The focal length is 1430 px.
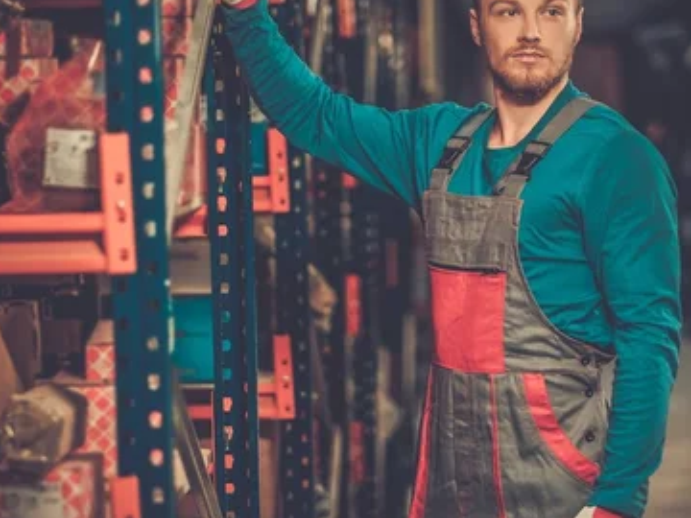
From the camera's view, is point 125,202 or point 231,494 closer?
point 125,202

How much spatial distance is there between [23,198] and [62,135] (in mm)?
201

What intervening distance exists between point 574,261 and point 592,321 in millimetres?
133

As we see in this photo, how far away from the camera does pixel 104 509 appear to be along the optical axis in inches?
103

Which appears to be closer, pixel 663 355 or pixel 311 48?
pixel 663 355

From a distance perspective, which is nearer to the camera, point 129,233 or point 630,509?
point 129,233

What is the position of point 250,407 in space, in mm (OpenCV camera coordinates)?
(-211, 331, 3179)

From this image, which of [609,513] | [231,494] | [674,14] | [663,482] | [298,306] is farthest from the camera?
[674,14]

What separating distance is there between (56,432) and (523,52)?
1194mm

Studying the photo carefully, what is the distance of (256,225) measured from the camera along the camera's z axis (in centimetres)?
423

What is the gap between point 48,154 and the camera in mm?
2391

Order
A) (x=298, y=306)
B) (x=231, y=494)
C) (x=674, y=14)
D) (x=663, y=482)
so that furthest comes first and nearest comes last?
(x=674, y=14) > (x=663, y=482) > (x=298, y=306) > (x=231, y=494)

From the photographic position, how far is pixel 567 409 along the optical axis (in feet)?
9.19

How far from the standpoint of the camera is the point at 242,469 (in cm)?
319

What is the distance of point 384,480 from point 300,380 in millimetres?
2848

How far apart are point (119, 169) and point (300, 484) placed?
1.80 m

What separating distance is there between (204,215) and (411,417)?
4247 millimetres

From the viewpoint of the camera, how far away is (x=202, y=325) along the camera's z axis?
3595 mm

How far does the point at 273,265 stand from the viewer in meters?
4.25

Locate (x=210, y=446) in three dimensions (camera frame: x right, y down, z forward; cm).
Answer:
(-34, 48, 364)

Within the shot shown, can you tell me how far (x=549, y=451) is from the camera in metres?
2.79

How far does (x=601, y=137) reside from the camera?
2823 mm

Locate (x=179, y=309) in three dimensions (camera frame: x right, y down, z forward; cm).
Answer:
(-42, 13, 361)
